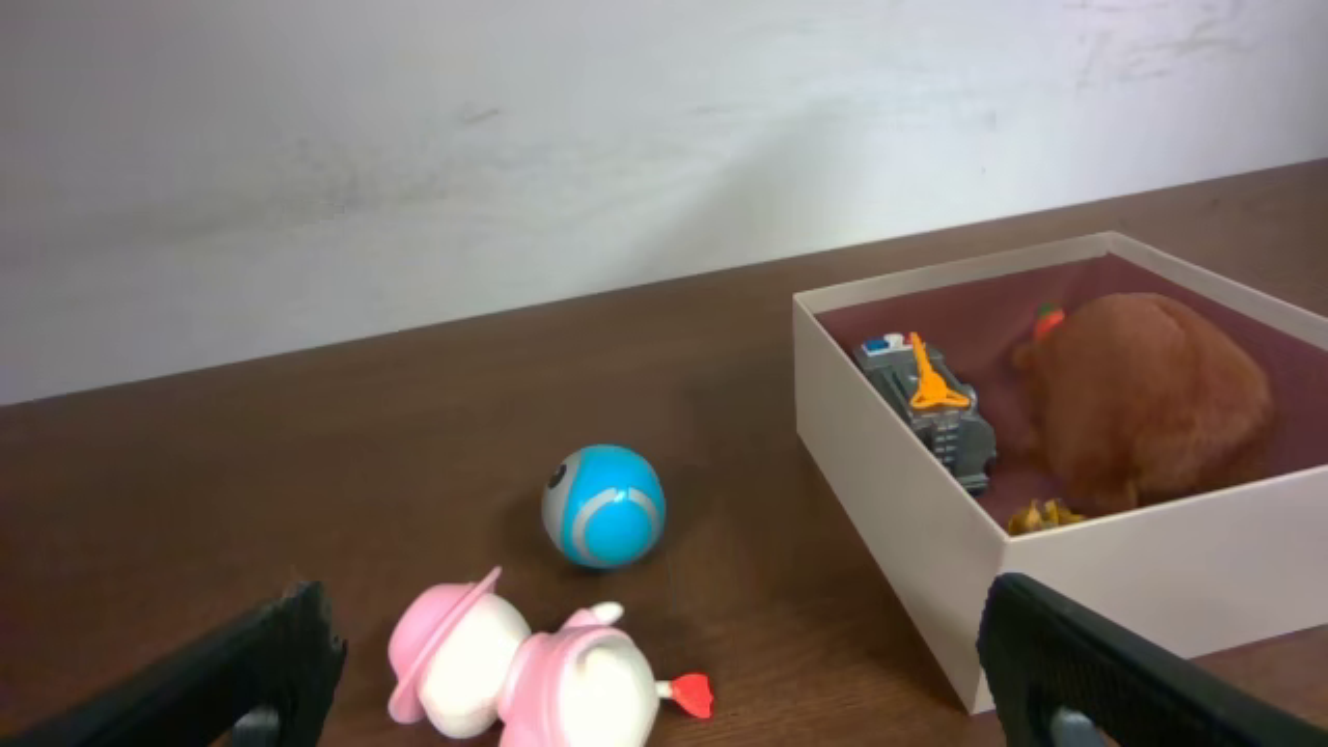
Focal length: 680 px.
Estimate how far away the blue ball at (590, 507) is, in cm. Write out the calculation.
True size ≈ 5.7 cm
Endpoints: (542, 507), (665, 507)
Size in pixels = 665 - 542 = 123 px
Depth = focal length · true size / size in pixels = 680 · 5.7 / 123 = 31.5 cm
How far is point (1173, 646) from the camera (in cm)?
24.5
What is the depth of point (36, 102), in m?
0.490
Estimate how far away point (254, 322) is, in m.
0.597
